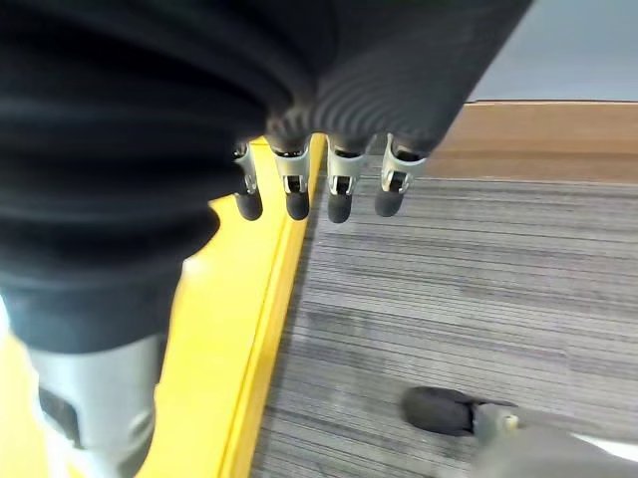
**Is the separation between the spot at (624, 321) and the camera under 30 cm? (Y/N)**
N.

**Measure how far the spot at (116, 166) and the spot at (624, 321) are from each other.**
Roughly 736 mm.

